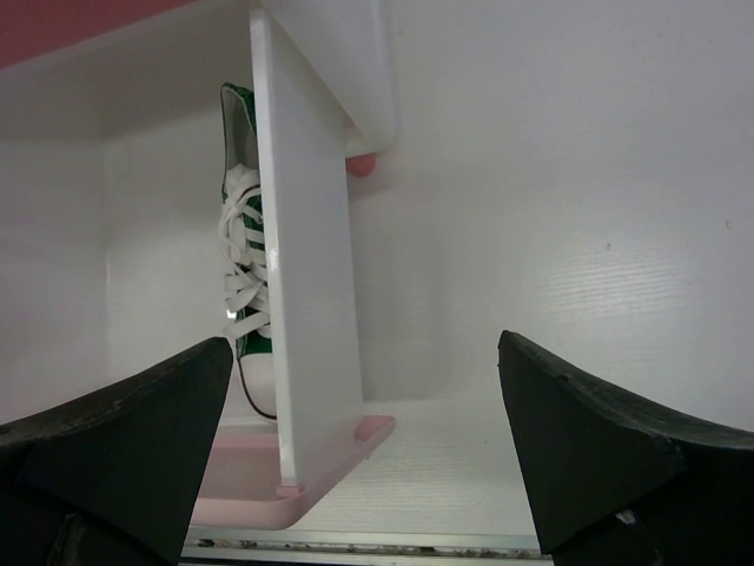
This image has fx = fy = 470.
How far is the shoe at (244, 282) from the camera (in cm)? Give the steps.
Actual span ≈ 24.0 cm
Edges: (230, 83), (253, 408)
Apparent span = sqrt((253 - 230)^2 + (408 - 83)^2) = 326 px
Distance from the camera = focal length * actual span / apparent span = 470 * 24.0 / 326 = 34.6 cm
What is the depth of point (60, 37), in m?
0.218
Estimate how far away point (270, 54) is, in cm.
23.9
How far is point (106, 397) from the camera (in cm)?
9.4
